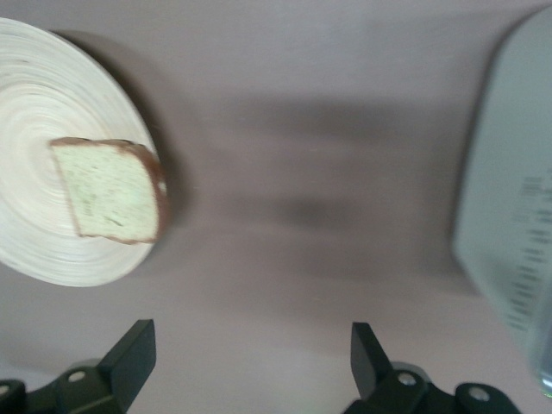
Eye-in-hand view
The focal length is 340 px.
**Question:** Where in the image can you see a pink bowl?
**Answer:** I can't find the pink bowl in this picture.

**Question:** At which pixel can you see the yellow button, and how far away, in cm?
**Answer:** I'd need a view that shows the yellow button, and this one doesn't.

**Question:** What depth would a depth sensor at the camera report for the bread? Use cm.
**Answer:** 36.1 cm

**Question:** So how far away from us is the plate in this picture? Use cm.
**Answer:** 35.0 cm

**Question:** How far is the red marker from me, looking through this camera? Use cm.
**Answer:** There isn't a red marker in this view.

